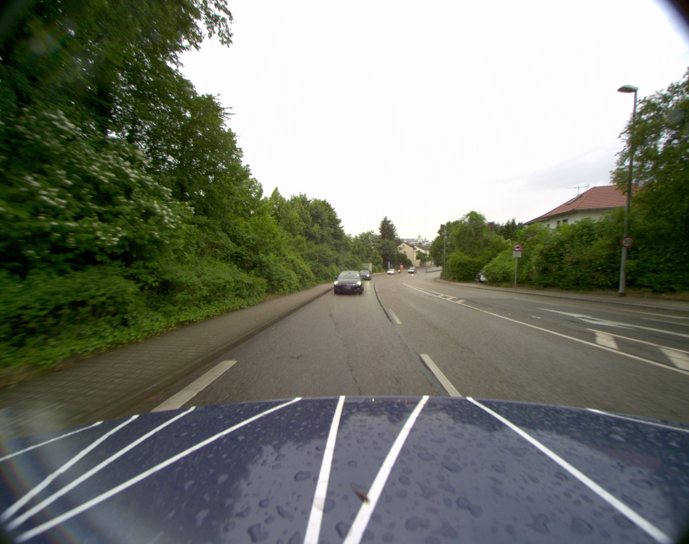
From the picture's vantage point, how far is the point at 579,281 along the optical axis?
15.3 m

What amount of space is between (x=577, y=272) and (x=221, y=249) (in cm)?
2041

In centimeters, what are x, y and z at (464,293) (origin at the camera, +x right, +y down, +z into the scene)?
(871, 157, 1813)

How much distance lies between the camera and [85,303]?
396 centimetres

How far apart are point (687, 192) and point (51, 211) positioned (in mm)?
17554

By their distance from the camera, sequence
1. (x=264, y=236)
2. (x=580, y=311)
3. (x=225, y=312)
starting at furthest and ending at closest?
(x=264, y=236), (x=580, y=311), (x=225, y=312)

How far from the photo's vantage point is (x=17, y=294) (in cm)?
346

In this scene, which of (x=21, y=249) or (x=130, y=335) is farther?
(x=130, y=335)

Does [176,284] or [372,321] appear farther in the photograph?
[372,321]

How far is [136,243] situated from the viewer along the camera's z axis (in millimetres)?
5245

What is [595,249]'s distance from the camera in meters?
14.1

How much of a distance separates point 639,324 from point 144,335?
13282 mm

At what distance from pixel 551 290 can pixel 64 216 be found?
23642 mm

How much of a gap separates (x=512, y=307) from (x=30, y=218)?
46.9 feet

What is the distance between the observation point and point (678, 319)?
8631mm

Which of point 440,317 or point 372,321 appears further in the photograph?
point 440,317

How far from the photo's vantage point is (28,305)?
3.34 metres

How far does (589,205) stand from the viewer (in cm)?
2732

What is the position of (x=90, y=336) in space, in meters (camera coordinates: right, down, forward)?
(-4.35, 1.10, 4.20)

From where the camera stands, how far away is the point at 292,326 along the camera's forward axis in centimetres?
717

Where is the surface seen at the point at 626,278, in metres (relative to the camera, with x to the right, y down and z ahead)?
(14.40, 0.32, 12.80)

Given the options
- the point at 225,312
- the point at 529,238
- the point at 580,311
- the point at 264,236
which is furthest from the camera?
the point at 529,238

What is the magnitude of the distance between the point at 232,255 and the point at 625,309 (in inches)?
727
